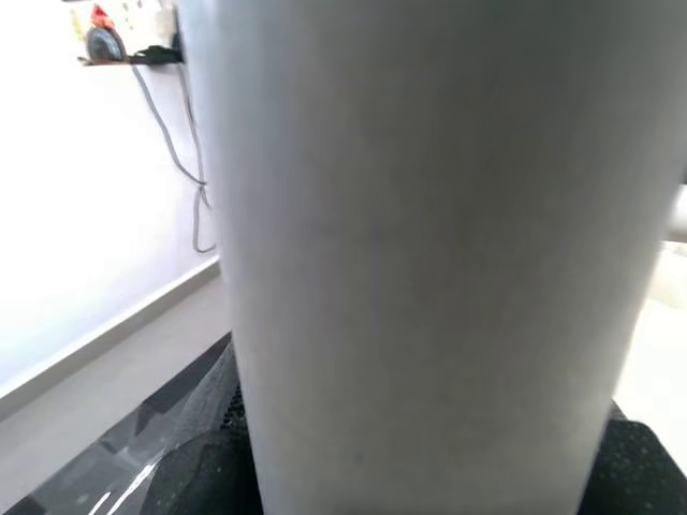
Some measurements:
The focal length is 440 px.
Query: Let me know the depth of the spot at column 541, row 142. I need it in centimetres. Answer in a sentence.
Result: It's about 4.2 centimeters away.
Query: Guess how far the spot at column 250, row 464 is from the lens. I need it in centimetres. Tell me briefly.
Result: Maybe 6.4 centimeters.
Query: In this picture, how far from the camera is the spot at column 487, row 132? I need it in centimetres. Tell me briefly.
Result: Close to 4.2 centimeters.
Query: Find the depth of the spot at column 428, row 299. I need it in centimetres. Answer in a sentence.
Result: The spot at column 428, row 299 sits about 4.8 centimeters away.
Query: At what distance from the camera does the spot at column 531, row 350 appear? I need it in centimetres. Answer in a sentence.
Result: The spot at column 531, row 350 sits about 5.1 centimeters away.
